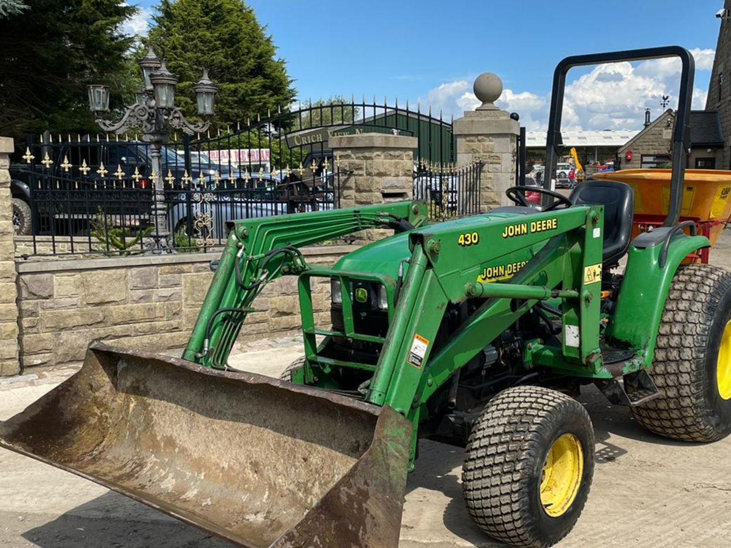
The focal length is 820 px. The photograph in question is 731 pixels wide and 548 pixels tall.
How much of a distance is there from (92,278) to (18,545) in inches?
135

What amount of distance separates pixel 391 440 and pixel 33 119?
21.0 m

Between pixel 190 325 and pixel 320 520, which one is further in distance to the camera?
pixel 190 325

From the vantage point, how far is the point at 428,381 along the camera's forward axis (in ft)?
11.5

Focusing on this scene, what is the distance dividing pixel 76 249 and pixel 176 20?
3526 cm

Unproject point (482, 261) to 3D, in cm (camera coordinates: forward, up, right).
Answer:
(352, 5, 51)

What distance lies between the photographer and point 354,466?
8.70ft

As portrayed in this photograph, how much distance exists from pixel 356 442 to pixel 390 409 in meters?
0.25

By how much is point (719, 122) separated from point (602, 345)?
27676 mm

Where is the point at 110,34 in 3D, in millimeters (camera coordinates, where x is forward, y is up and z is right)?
(23062, 6637, -7017)

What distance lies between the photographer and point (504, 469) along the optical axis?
3.30 meters

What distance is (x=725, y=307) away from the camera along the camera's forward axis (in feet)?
15.5

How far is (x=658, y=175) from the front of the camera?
5.65 meters

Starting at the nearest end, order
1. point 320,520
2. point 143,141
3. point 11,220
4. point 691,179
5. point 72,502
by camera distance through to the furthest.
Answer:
1. point 320,520
2. point 72,502
3. point 691,179
4. point 11,220
5. point 143,141

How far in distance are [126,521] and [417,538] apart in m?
1.44

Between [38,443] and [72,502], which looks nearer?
[38,443]

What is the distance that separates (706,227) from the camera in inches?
216

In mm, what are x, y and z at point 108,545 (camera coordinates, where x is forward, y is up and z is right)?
(3802, -1236, -1163)

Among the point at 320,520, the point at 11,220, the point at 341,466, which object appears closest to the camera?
the point at 320,520

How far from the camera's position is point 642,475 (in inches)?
171

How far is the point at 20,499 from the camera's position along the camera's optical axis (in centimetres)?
438

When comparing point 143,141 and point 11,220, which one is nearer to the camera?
point 11,220

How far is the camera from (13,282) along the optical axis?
6502 mm
